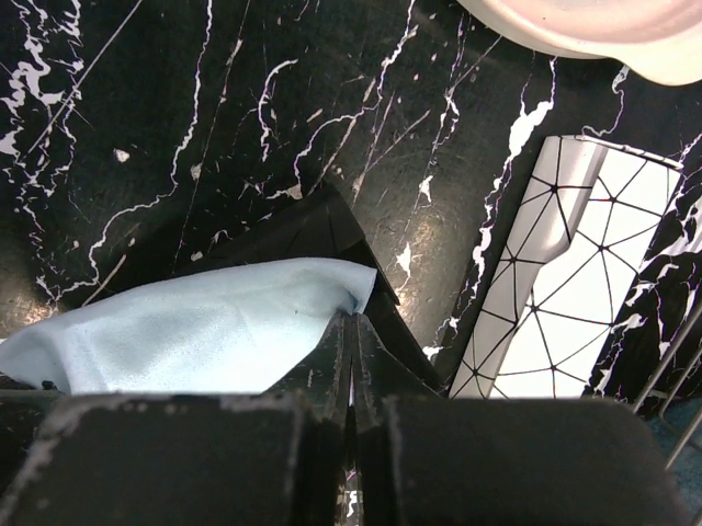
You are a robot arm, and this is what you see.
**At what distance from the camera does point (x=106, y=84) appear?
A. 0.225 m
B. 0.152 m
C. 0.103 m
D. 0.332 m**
B

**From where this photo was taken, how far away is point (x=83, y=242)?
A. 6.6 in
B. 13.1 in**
A

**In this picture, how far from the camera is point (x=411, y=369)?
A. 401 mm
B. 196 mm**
B

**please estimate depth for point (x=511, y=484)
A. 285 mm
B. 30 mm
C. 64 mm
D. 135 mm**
B

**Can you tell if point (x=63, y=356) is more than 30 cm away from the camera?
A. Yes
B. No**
B

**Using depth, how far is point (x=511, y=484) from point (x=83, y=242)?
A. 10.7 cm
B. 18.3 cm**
B

